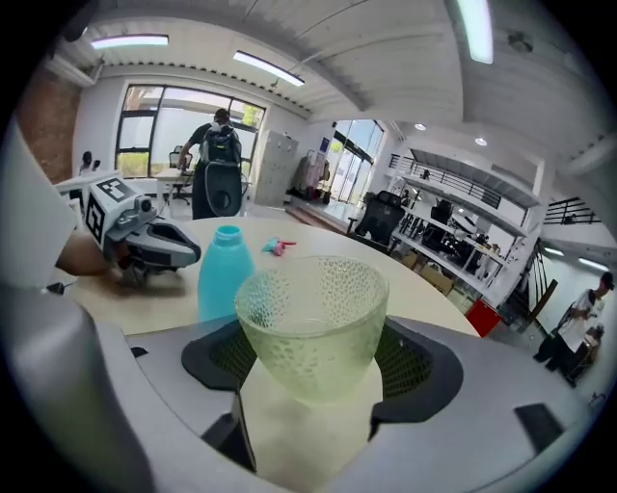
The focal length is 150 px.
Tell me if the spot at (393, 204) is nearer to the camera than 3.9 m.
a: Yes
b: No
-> a
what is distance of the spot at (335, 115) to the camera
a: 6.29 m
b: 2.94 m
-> b
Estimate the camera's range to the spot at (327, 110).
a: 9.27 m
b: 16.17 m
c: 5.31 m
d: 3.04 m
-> d
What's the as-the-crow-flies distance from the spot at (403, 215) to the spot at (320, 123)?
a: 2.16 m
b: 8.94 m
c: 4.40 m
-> c
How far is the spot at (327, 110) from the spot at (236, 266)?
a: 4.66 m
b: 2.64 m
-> a
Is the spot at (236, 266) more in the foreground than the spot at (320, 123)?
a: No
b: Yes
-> b
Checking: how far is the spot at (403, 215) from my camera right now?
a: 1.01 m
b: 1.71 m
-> b
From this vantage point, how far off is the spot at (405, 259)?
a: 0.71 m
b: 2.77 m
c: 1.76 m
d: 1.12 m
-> c
